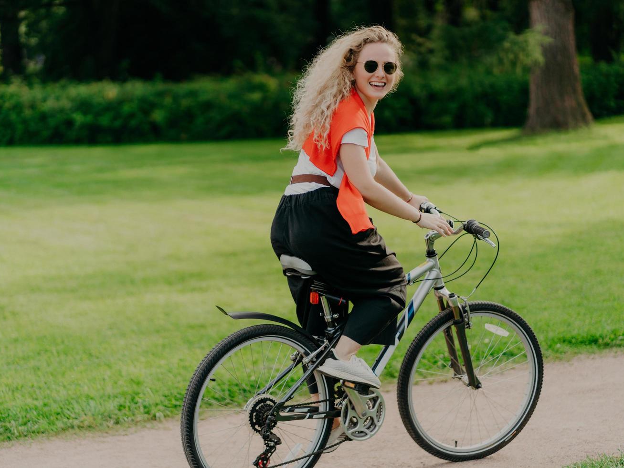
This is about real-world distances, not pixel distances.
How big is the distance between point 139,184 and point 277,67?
2189cm

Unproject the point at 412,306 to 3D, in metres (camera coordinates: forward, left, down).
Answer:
(3.76, -0.48, 0.34)

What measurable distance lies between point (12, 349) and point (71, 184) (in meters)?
9.56

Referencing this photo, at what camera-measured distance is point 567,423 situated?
14.1 ft

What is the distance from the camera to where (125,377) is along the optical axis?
521 centimetres

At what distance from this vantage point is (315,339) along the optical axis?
11.7 ft

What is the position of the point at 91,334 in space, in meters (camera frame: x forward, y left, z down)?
(6.18, 1.72, 0.78)

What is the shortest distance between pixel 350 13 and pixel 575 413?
111ft

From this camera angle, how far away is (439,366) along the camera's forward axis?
5234 millimetres

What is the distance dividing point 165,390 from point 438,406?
1713 millimetres

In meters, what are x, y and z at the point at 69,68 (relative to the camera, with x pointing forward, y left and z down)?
(32.96, 10.07, -6.87)

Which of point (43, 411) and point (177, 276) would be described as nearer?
point (43, 411)

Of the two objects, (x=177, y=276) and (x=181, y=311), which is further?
(x=177, y=276)

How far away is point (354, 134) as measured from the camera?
3.32 meters

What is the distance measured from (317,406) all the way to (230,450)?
47 centimetres

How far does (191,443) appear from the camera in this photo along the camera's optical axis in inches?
132

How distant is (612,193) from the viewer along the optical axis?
1126cm

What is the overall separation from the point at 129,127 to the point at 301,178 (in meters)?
20.6

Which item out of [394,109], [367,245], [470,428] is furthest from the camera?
[394,109]

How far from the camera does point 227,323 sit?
6461 millimetres

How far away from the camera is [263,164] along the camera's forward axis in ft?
57.4

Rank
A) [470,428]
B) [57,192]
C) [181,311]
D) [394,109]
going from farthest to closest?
1. [394,109]
2. [57,192]
3. [181,311]
4. [470,428]

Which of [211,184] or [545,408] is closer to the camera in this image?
[545,408]
